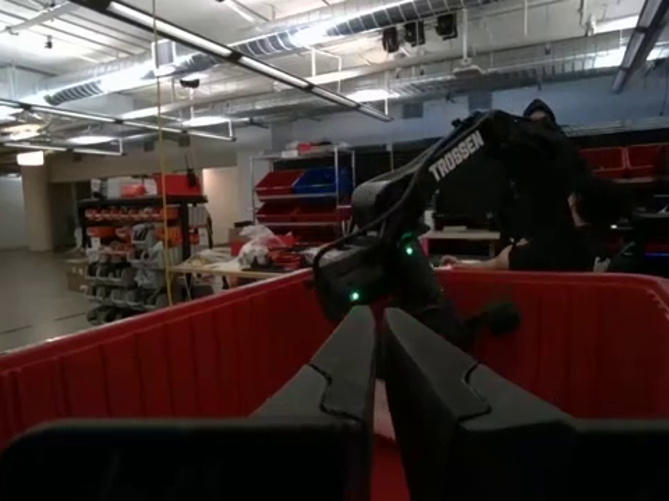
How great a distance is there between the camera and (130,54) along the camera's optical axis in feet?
16.355

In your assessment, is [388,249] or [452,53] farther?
[452,53]

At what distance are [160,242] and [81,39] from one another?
122.96 inches

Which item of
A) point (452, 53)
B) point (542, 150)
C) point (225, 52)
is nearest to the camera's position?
point (542, 150)

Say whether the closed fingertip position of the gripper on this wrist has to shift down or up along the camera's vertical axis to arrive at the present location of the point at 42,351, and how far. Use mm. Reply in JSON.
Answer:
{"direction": "down", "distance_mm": 52}

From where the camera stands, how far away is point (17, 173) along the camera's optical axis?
6015mm

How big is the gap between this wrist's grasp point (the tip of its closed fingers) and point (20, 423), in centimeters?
30.9

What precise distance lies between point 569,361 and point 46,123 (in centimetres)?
702.4

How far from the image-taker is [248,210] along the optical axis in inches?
229.49

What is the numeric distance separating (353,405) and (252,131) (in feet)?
20.176

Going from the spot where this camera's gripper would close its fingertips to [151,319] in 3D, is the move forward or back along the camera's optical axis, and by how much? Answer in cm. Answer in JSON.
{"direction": "forward", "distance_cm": 29.2}

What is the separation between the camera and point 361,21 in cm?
404.5

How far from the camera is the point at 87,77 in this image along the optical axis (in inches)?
204.15

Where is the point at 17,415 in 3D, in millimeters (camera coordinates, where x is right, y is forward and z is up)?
(-213, 300, -111)

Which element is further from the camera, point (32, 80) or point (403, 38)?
point (32, 80)

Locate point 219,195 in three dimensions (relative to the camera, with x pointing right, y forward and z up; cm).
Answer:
(-147.0, 578.3, 70.2)

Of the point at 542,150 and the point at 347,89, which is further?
the point at 347,89

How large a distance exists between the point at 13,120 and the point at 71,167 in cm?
86.9

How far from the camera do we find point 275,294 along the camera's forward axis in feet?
1.859

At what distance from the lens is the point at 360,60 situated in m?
5.240

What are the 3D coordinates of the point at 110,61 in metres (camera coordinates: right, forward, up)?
(-2.532, 5.092, 2.136)

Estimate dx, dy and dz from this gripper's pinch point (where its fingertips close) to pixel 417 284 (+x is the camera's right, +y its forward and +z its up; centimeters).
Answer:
(8.2, 39.5, -1.8)

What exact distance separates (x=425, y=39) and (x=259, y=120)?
2.363 metres

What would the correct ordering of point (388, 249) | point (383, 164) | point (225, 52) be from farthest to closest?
1. point (383, 164)
2. point (225, 52)
3. point (388, 249)

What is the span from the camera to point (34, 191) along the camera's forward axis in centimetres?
605.9

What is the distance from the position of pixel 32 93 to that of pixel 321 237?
3.927 meters

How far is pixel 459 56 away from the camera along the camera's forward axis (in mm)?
4677
